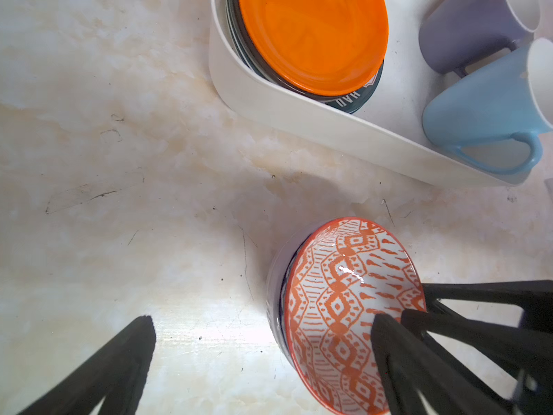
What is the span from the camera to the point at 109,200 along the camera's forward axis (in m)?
0.173

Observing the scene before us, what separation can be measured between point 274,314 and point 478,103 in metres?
0.289

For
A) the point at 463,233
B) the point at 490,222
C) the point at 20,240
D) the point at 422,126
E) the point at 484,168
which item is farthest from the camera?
the point at 490,222

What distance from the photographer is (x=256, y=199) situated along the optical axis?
223mm

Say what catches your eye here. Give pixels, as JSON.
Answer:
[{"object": "dark lettered plate", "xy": [356, 99]}]

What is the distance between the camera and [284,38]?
0.678ft

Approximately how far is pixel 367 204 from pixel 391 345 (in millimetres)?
206

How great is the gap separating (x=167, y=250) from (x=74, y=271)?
0.213ft

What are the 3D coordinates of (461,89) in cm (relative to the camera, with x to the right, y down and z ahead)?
(20.7, -12.5, 27.4)

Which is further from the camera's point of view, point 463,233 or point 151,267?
point 463,233

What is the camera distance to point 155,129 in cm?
18.9

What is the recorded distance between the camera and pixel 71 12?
0.166m

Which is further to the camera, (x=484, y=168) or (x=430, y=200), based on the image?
(x=430, y=200)

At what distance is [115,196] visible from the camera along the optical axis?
0.573 feet

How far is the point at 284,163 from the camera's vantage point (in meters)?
0.238

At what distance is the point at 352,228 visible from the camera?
0.634 ft

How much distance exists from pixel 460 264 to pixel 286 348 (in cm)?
30.9

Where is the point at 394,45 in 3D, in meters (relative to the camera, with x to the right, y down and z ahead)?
(0.152, -0.198, 0.308)
